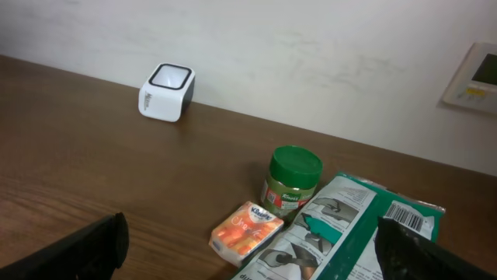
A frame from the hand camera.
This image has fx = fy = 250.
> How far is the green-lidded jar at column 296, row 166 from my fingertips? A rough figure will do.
About 221 mm.
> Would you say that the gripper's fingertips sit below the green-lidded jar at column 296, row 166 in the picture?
Yes.
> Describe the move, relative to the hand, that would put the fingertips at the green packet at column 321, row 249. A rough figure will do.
75 mm to the right, 132 mm down, 111 mm forward.
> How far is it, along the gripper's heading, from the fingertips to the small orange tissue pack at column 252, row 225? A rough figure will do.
About 152 mm.
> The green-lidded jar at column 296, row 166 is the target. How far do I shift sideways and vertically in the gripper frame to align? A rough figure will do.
59 mm to the right, 87 mm down.
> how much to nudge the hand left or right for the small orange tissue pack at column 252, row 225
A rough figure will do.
7 mm to the right.
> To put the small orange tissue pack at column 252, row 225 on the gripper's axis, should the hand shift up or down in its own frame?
Down.
